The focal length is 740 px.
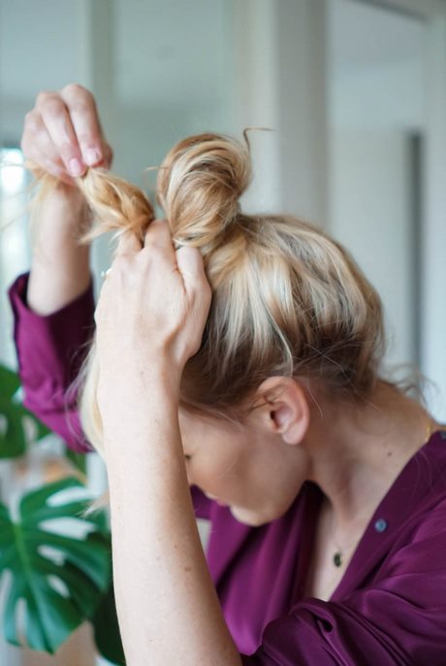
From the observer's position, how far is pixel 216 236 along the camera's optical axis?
33.9 inches

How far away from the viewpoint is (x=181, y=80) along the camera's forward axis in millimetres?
2076

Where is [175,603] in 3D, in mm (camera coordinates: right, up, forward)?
(-44, -247, 678)

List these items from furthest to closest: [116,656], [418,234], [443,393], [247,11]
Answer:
[418,234] → [443,393] → [247,11] → [116,656]

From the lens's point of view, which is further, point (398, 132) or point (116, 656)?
point (398, 132)

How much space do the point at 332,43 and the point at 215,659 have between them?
4.09 meters

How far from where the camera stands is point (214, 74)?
220 cm

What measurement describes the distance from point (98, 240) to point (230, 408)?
0.84m

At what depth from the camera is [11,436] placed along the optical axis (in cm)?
146

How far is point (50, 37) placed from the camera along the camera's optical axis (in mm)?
2150

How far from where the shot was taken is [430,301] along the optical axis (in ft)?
9.68

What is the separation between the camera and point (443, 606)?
703 millimetres

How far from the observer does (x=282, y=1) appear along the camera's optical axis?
219 centimetres

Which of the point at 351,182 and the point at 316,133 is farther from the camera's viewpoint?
the point at 351,182

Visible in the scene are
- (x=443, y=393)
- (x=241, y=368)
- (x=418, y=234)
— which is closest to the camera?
(x=241, y=368)

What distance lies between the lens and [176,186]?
2.77 ft

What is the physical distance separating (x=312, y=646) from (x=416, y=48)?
169 inches

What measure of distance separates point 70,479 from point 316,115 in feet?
4.65

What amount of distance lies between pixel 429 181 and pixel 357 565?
2318 millimetres

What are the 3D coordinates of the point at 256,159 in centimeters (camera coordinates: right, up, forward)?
(10, 51, 218)

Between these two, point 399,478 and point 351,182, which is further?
point 351,182

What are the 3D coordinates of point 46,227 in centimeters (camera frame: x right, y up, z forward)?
(-26, 15, 108)

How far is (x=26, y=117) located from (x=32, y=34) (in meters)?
1.38
